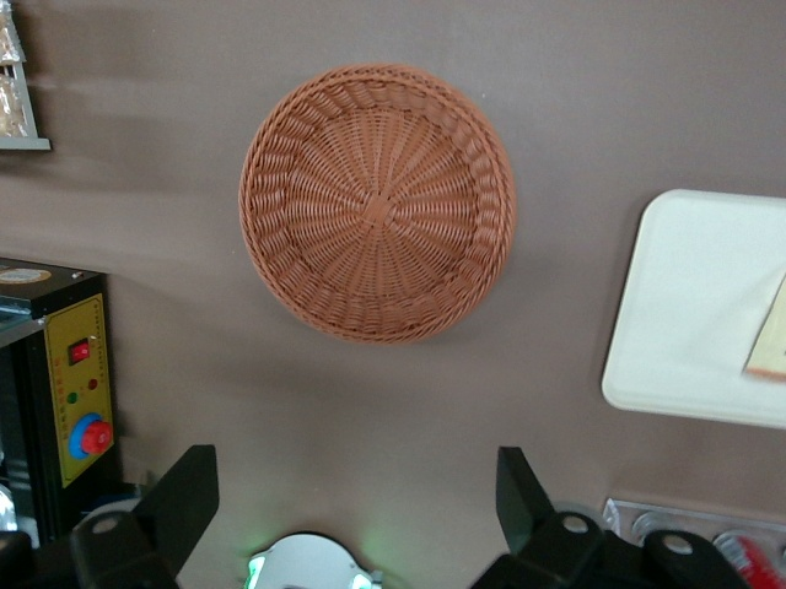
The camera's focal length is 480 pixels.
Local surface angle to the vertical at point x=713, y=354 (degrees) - 90 deg
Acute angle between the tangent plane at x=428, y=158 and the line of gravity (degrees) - 87 deg
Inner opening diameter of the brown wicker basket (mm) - 274 mm
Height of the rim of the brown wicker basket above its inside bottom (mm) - 44 mm
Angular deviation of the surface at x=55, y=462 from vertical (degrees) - 21 deg
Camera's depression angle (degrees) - 72 deg
